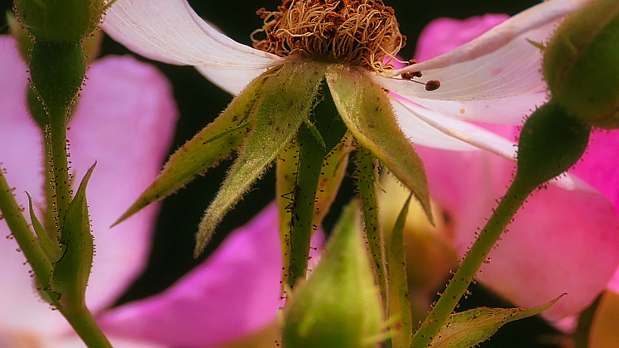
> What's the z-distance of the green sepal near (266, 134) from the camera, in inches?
4.3 inches
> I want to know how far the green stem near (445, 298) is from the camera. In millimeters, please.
102 millimeters
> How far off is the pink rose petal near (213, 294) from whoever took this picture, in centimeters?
13.1 centimeters
